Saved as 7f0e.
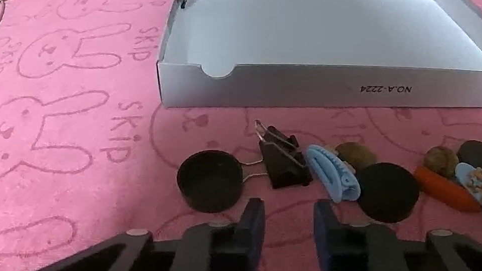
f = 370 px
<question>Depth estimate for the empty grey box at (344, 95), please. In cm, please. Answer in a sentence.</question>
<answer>Its depth is about 24.3 centimetres.</answer>
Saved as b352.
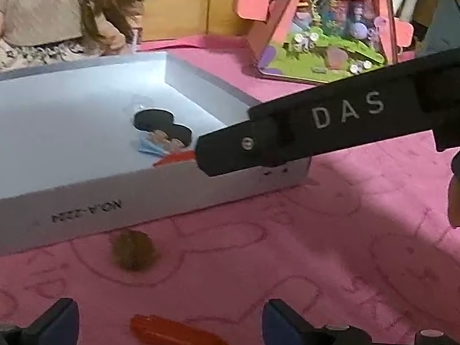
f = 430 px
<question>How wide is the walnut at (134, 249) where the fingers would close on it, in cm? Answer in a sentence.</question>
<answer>I'd put it at 2.2 centimetres.</answer>
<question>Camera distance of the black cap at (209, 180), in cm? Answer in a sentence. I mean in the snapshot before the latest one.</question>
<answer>The depth is 18.6 centimetres.</answer>
